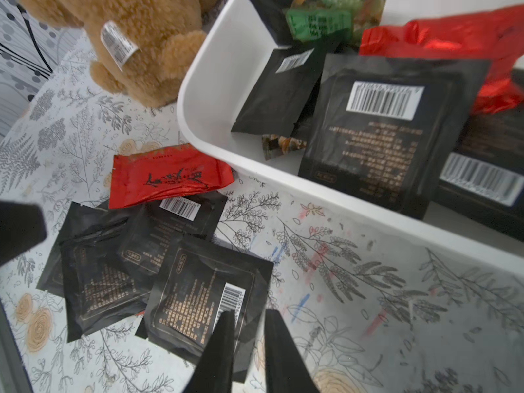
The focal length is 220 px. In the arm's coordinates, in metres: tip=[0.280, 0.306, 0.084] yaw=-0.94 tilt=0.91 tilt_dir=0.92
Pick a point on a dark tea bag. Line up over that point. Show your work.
Dark tea bag: pixel (211, 280)
Going straight down, the gripper lands at: (284, 312)
Offset right in the image: about -0.054 m
Offset up in the image: about 0.020 m
Image right, in the arm's axes = (cos(yaw), sin(yaw)) = (cos(-0.94), sin(-0.94)) = (0.590, -0.808)
Image up, in the arm's axes = (-sin(yaw), cos(yaw)) = (0.808, 0.590)
Move = offset right * image right + offset up * image up = -0.054 * (0.590, -0.808) + 0.020 * (0.808, 0.590) = (-0.016, 0.055) m
New position = tip + move = (0.280, 0.306) + (-0.016, 0.055) = (0.264, 0.361) m
Distance to move = sqrt((-0.016)^2 + 0.055^2) = 0.057 m
Lined up before the move (within 0.02 m)? 0.057 >= 0.02, so no
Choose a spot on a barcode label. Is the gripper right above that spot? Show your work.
Barcode label: pixel (489, 180)
Going straight down, the gripper lands at: (284, 312)
Offset right in the image: about 0.118 m
Offset up in the image: about 0.062 m
Image right, in the arm's axes = (cos(yaw), sin(yaw)) = (cos(-0.94), sin(-0.94)) = (0.590, -0.808)
Image up, in the arm's axes = (-sin(yaw), cos(yaw)) = (0.808, 0.590)
Move = offset right * image right + offset up * image up = 0.118 * (0.590, -0.808) + 0.062 * (0.808, 0.590) = (0.120, -0.059) m
New position = tip + move = (0.280, 0.306) + (0.120, -0.059) = (0.400, 0.247) m
Distance to move = sqrt(0.120^2 + (-0.059)^2) = 0.134 m
Lined up (within 0.02 m)? 0.134 >= 0.02, so no
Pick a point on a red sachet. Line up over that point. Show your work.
Red sachet: pixel (174, 171)
Going straight down, the gripper lands at: (284, 312)
Offset right in the image: about -0.088 m
Offset up in the image: about 0.106 m
Image right, in the arm's axes = (cos(yaw), sin(yaw)) = (cos(-0.94), sin(-0.94)) = (0.590, -0.808)
Image up, in the arm's axes = (-sin(yaw), cos(yaw)) = (0.808, 0.590)
Move = offset right * image right + offset up * image up = -0.088 * (0.590, -0.808) + 0.106 * (0.808, 0.590) = (0.034, 0.134) m
New position = tip + move = (0.280, 0.306) + (0.034, 0.134) = (0.314, 0.440) m
Distance to move = sqrt(0.034^2 + 0.134^2) = 0.138 m
Lined up before the move (within 0.02 m)? 0.138 >= 0.02, so no
